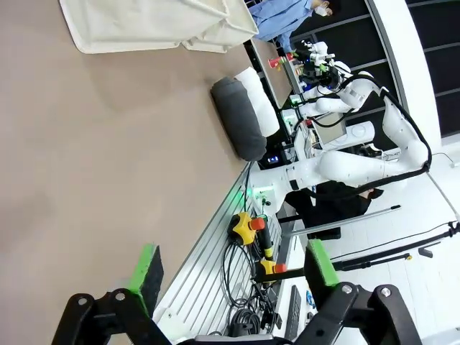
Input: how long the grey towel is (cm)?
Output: 21.0
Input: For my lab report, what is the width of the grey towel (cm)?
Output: 8.2
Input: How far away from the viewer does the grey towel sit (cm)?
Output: 59.0
